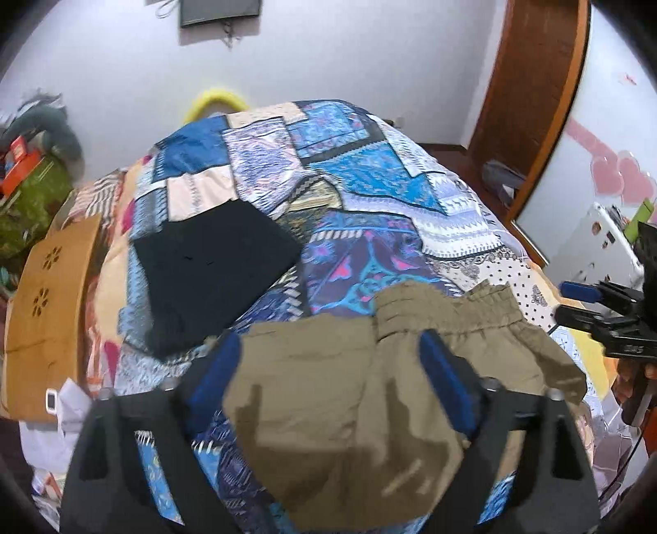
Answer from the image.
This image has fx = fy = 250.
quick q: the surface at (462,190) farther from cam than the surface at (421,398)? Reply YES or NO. YES
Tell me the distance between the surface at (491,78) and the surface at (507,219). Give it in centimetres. 135.1
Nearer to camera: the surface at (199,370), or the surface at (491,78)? surface at (199,370)
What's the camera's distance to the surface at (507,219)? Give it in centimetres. 124.6
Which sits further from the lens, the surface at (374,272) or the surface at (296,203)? surface at (296,203)
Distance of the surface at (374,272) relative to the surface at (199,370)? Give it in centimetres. 26.2
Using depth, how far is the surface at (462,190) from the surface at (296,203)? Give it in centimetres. 41.5
